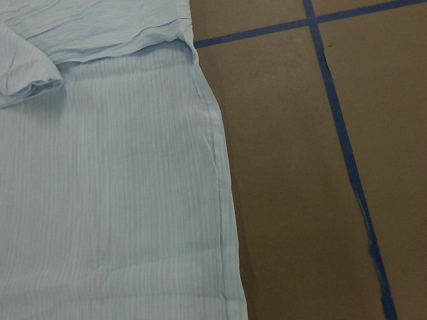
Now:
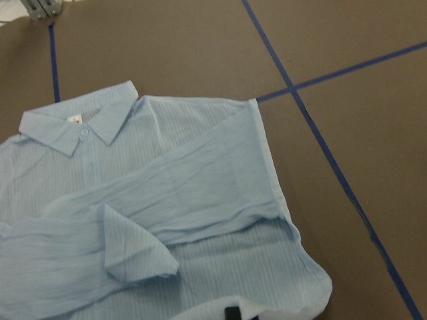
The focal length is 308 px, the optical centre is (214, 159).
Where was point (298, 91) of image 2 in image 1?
[320, 24]
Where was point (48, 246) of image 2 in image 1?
out of view
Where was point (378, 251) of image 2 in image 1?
[375, 271]
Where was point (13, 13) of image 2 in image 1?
out of view
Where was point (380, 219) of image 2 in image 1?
[390, 228]
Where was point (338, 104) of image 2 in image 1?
[373, 52]
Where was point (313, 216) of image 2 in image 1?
[297, 206]
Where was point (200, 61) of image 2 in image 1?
out of view
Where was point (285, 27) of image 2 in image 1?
out of view
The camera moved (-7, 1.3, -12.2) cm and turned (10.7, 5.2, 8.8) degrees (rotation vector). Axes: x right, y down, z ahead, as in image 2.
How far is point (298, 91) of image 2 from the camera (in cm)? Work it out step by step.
In image 1: (320, 24)
Lens distortion: small
Corrected for the turn = (320, 24) rotated by (-10.7, -5.2, -8.8) degrees = (268, 79)
Shift in x = 268 - 298 = -30 px
Pixels from centre = 268 - 214 = 54 px
Depth = (focal length · move right - pixels from centre · move ahead) / shift = (308 · (-7) - 54 · (-12.2)) / (-30) = (-2156 - (-658.8)) / (-30) = -1497.2 / (-30) = 49.9 cm
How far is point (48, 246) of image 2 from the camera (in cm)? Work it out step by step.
In image 1: out of view, so can't triangulate
Depth ≈ 43.5 cm
